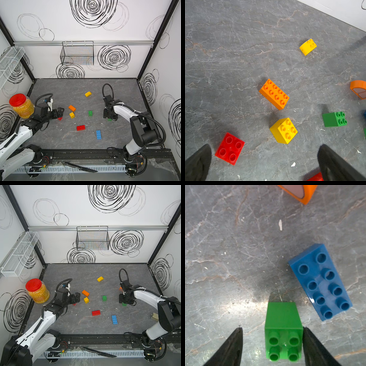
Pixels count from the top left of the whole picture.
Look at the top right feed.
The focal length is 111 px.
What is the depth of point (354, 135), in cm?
32.4
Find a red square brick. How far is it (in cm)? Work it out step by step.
Position in the image: (230, 148)
Endpoints: (220, 143), (239, 153)
Span in the image = sqrt((239 - 220)**2 + (153 - 143)**2) = 21 px
True span ~ 3.1 cm
Depth = focal length * true span / span in the image = 111 * 3.1 / 21 = 16.4 cm
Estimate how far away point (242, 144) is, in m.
0.170
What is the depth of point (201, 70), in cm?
21.7
